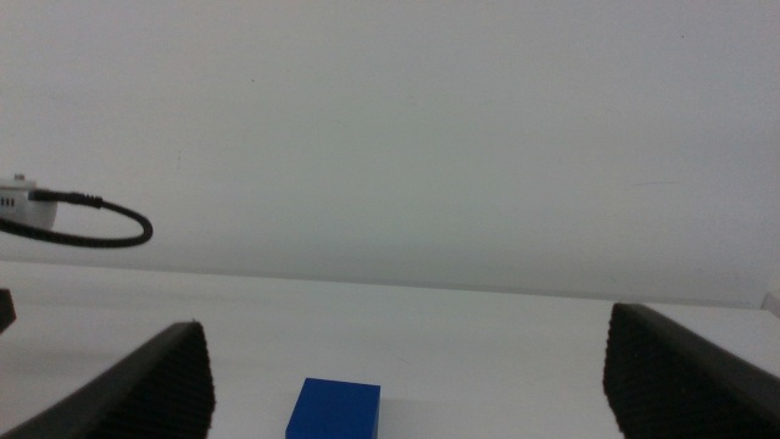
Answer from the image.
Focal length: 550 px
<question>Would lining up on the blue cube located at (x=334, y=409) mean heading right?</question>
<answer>No</answer>
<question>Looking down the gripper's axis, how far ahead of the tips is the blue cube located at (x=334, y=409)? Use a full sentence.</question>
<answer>The gripper's remaining advance to be level with the blue cube located at (x=334, y=409) is 20.2 centimeters.</answer>
